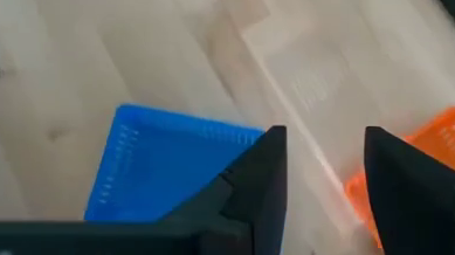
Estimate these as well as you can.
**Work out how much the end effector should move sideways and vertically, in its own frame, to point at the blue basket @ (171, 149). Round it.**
13 cm left / 15 cm down

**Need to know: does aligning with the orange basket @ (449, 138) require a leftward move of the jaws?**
nope

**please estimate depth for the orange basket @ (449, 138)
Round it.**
42 cm

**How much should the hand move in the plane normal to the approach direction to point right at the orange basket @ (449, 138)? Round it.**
17 cm right / 15 cm down

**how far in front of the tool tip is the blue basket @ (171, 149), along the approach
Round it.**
26 cm

